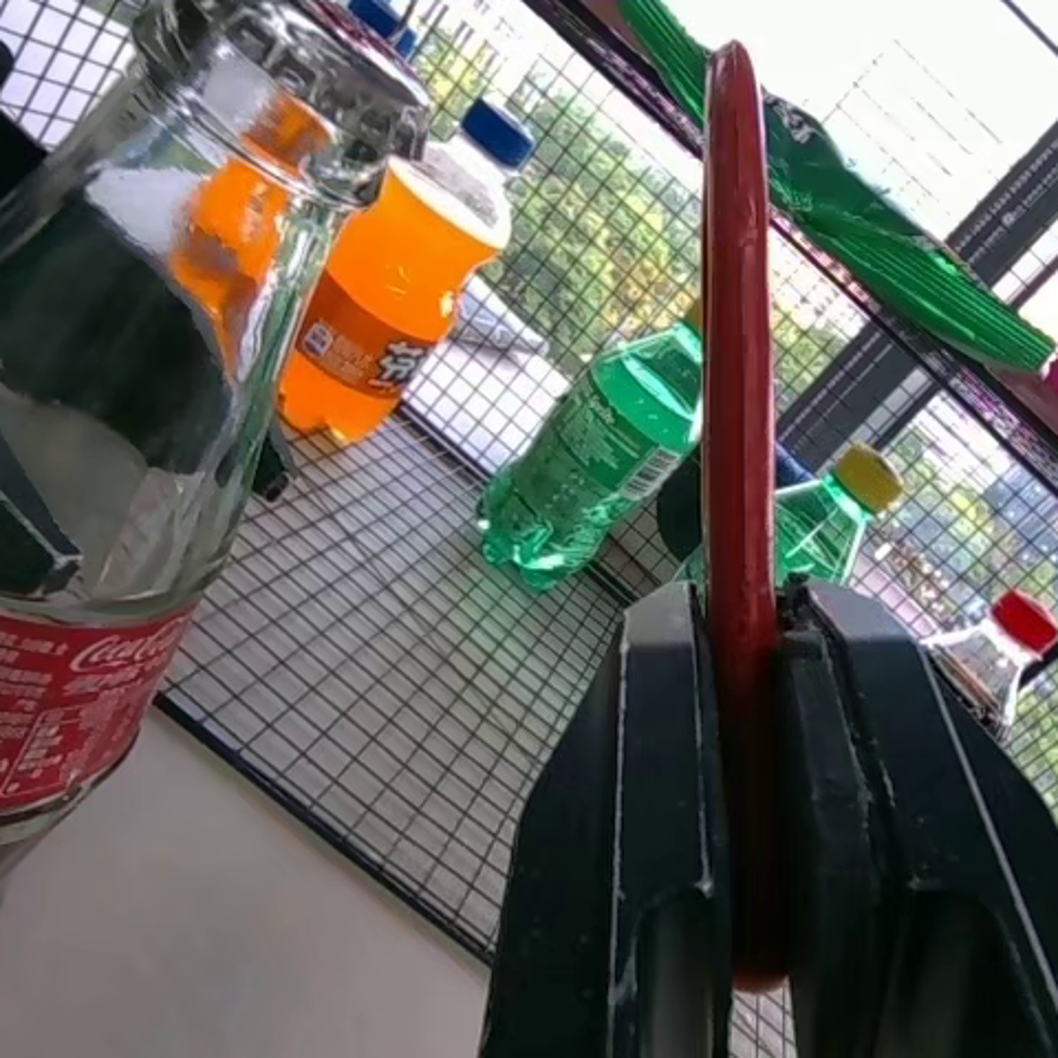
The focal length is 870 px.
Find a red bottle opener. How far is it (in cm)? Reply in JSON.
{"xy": [732, 439], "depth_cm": 8.2}
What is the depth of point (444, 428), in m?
0.47
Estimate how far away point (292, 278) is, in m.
0.12
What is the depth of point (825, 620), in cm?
8.4
